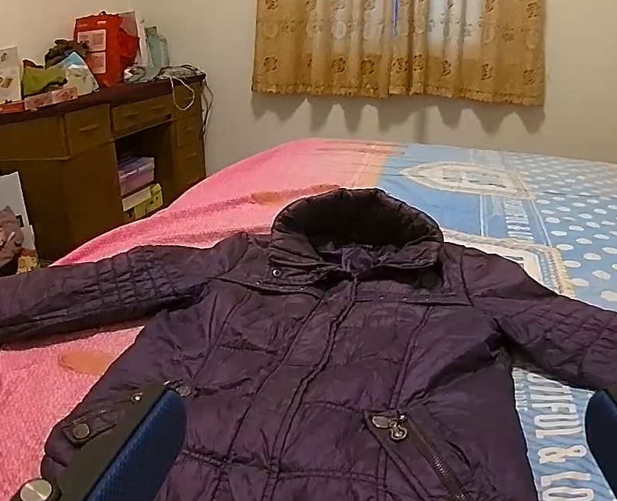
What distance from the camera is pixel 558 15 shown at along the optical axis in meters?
1.697

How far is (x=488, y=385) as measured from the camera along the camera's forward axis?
1.226ft

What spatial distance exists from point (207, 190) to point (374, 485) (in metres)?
0.733

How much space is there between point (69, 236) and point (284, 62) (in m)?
1.192

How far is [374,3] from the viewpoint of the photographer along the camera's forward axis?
73.17 inches

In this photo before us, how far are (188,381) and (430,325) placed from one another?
231 mm

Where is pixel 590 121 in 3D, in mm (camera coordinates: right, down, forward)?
(1273, -602, 1846)

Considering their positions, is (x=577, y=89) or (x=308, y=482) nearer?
(x=308, y=482)

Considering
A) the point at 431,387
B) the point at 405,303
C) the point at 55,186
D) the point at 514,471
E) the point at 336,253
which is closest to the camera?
the point at 514,471

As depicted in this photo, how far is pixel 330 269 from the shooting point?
0.567 metres

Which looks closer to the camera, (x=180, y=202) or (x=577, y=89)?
(x=180, y=202)

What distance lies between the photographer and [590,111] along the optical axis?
182.7 centimetres

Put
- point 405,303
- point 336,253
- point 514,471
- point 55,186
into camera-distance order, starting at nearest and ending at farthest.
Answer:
point 514,471, point 405,303, point 336,253, point 55,186

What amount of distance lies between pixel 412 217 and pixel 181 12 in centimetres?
204.1

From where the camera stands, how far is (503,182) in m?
0.972

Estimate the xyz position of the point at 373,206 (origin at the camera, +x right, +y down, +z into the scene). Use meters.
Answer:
(0.088, -0.060, 0.641)

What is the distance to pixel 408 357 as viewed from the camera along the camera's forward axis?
409 mm

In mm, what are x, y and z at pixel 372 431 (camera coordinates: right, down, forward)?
(42, 127, 315)

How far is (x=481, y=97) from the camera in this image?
6.245ft

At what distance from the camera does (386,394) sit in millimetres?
362

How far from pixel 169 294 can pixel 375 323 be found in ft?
0.758

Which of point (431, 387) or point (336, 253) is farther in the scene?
point (336, 253)

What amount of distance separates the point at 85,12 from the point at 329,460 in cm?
221.6
